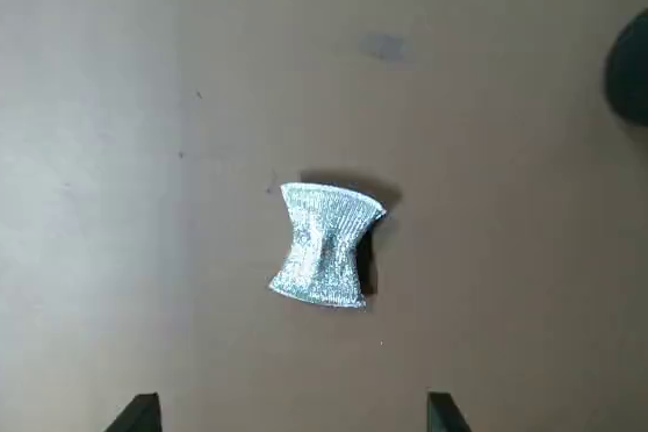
(1) the depth at the silver sponge cloth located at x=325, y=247? Roughly is fine. Don't use digits.
Solution: Four hundred fifteen millimetres
(2) right of the claw: the silver sponge cloth?
Solution: Yes
(3) wrist camera vertical offset from the tool axis to the silver sponge cloth
Roughly is fine. Don't use digits.
Solution: Up seventeen millimetres
